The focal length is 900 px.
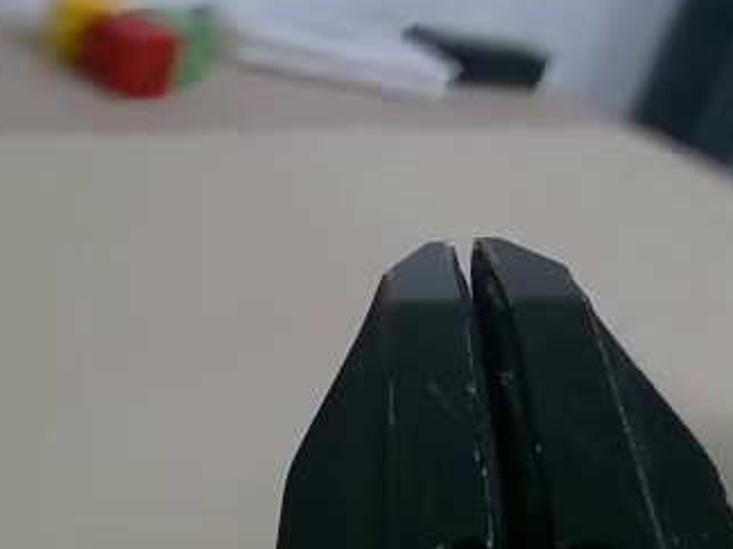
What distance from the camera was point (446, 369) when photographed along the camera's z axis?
7.1 centimetres

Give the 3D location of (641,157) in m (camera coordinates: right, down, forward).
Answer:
(0.244, -0.106, 0.779)

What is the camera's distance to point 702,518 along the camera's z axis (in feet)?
0.205

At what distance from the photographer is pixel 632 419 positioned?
6.9cm

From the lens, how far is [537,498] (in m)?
0.063

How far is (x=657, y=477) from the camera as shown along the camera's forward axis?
65 millimetres

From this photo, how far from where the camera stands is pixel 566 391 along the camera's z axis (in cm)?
6.9

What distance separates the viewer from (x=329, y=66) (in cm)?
67.4

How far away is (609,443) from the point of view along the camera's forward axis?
6.6 centimetres

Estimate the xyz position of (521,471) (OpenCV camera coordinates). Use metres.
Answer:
(0.011, 0.014, 0.066)

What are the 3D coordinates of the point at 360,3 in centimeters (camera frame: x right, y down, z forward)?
(-0.5, -24.9, 79.5)

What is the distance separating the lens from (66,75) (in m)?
0.517
